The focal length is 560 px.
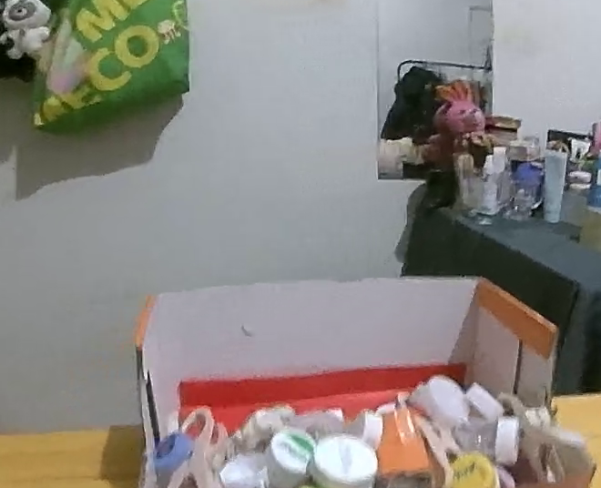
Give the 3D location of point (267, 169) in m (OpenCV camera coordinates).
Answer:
(-0.074, -0.170, 1.263)

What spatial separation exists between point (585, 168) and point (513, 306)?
90.6 cm

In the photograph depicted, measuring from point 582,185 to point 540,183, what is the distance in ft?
0.322

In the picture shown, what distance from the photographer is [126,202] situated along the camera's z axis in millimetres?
1224

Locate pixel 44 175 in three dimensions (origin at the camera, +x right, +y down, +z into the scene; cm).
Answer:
(-57.2, -18.4, 117.9)

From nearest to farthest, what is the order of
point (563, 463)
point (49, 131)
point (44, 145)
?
1. point (563, 463)
2. point (49, 131)
3. point (44, 145)

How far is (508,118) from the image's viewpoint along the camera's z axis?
1270mm

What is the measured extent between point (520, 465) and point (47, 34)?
3.491 ft

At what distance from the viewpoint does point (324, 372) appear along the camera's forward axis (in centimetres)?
46.5

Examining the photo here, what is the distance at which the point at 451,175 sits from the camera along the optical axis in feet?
4.036

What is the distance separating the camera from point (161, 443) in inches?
13.79

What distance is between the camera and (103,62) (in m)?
1.024

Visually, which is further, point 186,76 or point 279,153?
point 279,153

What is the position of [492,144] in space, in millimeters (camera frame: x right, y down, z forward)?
(435, -249, 1237)

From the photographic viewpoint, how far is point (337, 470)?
29.4 centimetres

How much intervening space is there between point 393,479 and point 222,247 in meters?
1.019

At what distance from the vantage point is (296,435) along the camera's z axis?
0.323 metres

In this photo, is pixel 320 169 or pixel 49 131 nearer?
pixel 49 131

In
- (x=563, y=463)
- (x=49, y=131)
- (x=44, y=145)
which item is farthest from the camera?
(x=44, y=145)

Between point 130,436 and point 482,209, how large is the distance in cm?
85.8

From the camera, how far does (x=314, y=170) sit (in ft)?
4.197

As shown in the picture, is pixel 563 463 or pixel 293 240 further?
pixel 293 240

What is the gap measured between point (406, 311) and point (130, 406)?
1053 mm
